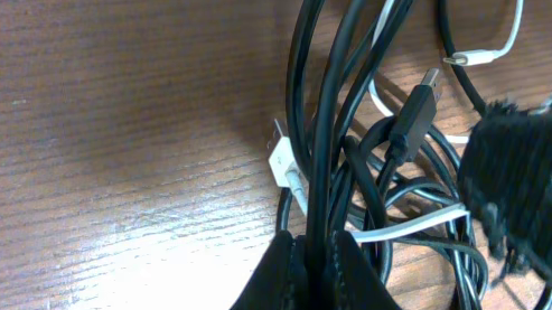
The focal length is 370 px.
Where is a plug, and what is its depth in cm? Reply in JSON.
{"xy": [410, 129], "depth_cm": 12.9}
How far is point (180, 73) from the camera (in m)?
0.146
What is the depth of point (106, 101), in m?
0.138
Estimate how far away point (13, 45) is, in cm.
12.9
